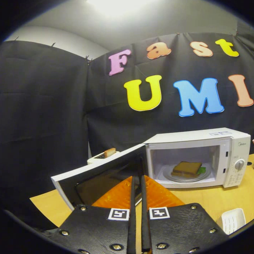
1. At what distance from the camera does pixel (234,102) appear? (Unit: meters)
~0.550 meters
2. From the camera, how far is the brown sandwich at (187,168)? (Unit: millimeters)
~439 millimeters
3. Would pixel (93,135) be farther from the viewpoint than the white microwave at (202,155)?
Yes
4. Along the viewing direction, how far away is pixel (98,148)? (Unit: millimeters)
~1128 millimeters
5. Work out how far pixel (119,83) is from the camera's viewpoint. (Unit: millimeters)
~1007 millimeters
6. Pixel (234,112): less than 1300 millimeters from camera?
Yes
